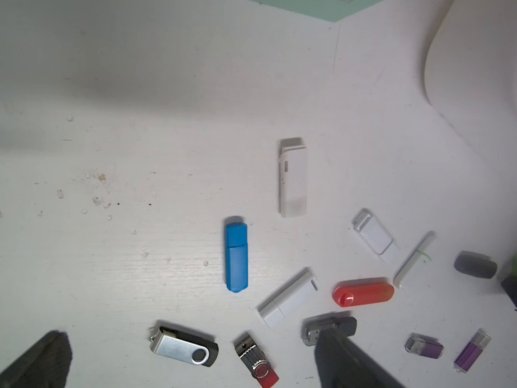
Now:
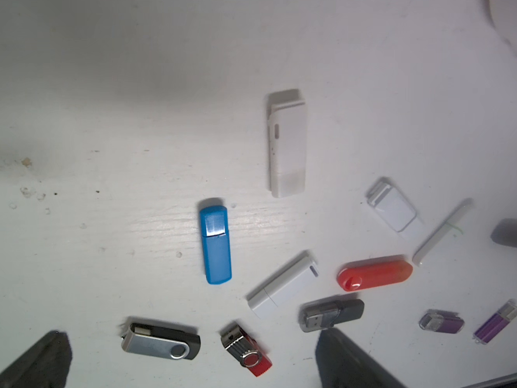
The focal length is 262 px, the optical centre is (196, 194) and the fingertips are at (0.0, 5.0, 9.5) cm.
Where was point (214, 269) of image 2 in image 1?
[234, 278]
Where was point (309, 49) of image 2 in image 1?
[308, 109]
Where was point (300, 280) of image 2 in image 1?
[303, 293]
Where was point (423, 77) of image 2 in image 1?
[387, 135]
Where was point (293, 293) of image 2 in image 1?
[298, 305]
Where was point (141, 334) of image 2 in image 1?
[169, 335]
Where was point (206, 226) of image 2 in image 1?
[230, 238]
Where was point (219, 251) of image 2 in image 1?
[239, 261]
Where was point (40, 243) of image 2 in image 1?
[98, 245]
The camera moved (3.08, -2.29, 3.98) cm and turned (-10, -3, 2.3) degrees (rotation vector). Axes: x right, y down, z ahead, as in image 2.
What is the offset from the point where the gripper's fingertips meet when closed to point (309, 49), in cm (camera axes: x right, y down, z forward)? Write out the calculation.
In image 1: (308, 109)
Lens distortion: small
Without the rotation = (308, 109) rotated by (10, 3, -2.3) degrees = (330, 46)
Parallax in x = 330 - 309 = 21 px
Pixels from centre = 330 - 196 = 134 px
Depth = (focal length * move right - pixels from centre * move ahead) / parallax = (262 * 3.08 - 134 * 3.98) / 21 = (806.96 - 533.32) / 21 = 273.64 / 21 = 13.0 cm
Right of the camera ~ 5.6 cm
Down from the camera ~ -6.8 cm
From the fingertips = (right, down, depth) - fingertips = (5.6, -6.8, 13.0) - (0.0, 5.0, 9.5) = (5.6, -11.8, 3.5) cm
Between the fingers? no
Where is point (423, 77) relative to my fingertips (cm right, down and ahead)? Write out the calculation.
In image 1: (387, 135)
Lens distortion: small
Without the rotation = (387, 135) rotated by (10, 3, -2.3) degrees = (418, 72)
Parallax in x = 418 - 423 = -5 px, too small to triangulate
Depth ~ 15.3 cm
Right of the camera ~ 13.3 cm
Down from the camera ~ -6.4 cm
From the fingertips = (right, down, depth) - fingertips = (13.3, -6.4, 15.3) - (0.0, 5.0, 9.5) = (13.3, -11.4, 5.8) cm
Between the fingers? no
